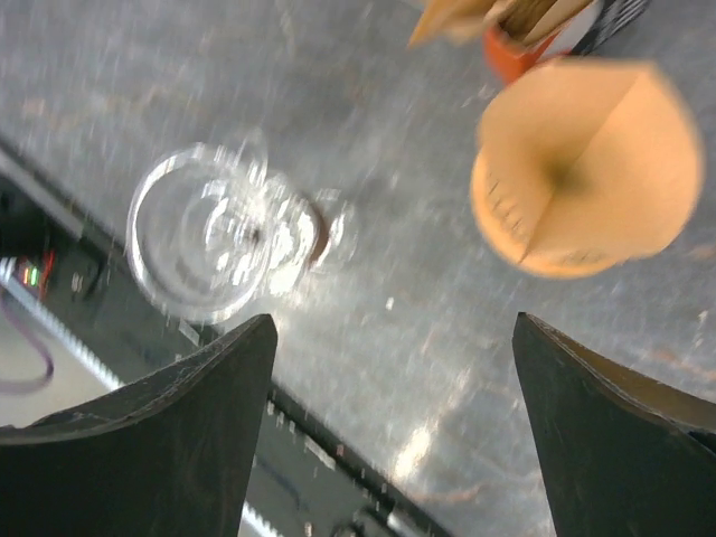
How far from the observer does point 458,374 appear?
1.562ft

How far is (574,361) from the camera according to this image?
0.099 meters

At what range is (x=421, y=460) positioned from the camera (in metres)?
0.495

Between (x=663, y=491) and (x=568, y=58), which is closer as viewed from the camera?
(x=663, y=491)

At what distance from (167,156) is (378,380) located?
34.7 cm

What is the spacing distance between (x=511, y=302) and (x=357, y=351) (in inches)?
6.58

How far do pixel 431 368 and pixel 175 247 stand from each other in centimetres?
27.2

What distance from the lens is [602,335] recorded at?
43.0 centimetres

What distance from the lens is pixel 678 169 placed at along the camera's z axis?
22.3 centimetres

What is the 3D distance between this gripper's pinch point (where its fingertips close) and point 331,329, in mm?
372

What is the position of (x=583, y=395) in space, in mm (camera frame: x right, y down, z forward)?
(44, 25, 90)

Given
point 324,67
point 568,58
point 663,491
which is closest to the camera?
point 663,491

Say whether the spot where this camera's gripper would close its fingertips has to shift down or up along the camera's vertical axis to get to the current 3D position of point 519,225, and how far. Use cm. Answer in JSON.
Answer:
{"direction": "up", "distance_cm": 4.0}

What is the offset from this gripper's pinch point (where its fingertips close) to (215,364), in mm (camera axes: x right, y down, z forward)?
(-41, 2, -44)

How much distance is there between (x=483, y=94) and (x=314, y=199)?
0.199 meters

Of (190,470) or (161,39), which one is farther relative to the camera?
(161,39)

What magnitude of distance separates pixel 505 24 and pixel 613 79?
0.119 meters

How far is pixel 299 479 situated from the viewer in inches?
21.16

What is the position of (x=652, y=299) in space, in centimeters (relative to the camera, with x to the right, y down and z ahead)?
(26.8, 2.8, 41.4)

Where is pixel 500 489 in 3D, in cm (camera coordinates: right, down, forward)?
(14.3, 22.1, 47.0)

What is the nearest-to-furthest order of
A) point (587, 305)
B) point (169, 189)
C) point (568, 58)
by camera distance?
1. point (169, 189)
2. point (568, 58)
3. point (587, 305)

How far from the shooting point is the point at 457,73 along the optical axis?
1.499ft

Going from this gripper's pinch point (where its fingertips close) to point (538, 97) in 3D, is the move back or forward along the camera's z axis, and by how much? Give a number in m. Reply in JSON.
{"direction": "forward", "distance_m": 0.095}

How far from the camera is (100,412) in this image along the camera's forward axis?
8.2 centimetres

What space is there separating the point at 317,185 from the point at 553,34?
271 mm

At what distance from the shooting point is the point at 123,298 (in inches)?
23.50

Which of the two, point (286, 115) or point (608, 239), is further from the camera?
point (286, 115)
